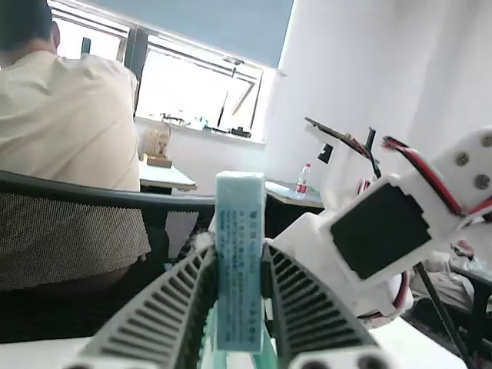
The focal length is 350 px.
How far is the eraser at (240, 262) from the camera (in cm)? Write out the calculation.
Physical span ≈ 1.6 cm
Edge pixels: (217, 262), (260, 263)
Span in the image = √((260 − 217)² + (263 − 262)²) = 43 px
Depth = focal length × physical span / span in the image = 350 × 1.6 / 43 = 13.0 cm
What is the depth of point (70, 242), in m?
0.585
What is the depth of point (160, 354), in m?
0.082
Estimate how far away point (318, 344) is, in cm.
8.5
